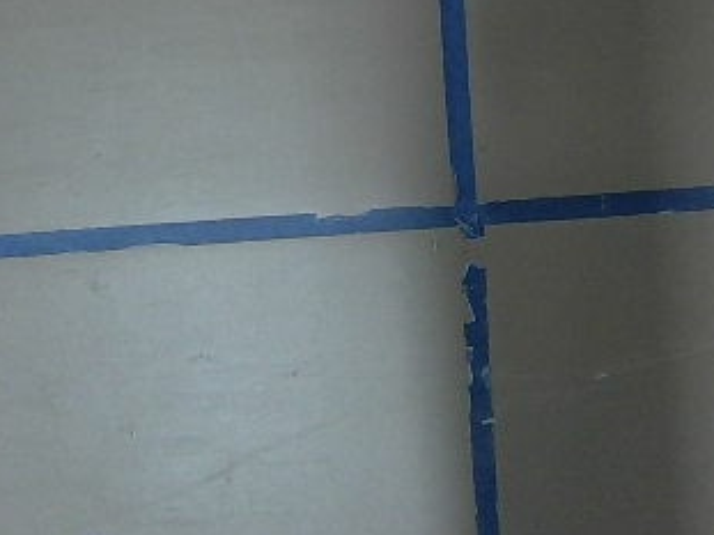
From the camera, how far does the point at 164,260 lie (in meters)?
0.45

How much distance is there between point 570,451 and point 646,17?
186 mm

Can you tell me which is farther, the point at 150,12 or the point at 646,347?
the point at 646,347

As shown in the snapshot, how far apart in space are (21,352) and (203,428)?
0.08m

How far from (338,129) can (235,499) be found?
170mm

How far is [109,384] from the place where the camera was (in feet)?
1.52

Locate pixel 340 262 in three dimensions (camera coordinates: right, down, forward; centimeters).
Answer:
(-0.7, -0.2, 44.7)

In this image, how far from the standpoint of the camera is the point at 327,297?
1.480ft

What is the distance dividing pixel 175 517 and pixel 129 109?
0.595 feet

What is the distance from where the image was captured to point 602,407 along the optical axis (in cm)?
46.1

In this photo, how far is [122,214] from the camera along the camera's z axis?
44.4 centimetres

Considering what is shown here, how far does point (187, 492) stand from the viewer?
0.48 meters

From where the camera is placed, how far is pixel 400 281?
448mm

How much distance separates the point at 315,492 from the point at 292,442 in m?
0.03

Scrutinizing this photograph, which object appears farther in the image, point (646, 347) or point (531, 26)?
point (646, 347)

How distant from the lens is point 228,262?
448 millimetres

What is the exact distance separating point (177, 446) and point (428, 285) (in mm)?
130

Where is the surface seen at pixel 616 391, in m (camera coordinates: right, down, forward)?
(0.110, 0.052, 0.459)

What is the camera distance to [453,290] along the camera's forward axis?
0.45 metres

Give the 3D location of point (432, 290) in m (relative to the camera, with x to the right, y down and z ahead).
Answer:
(0.032, 0.009, 0.449)
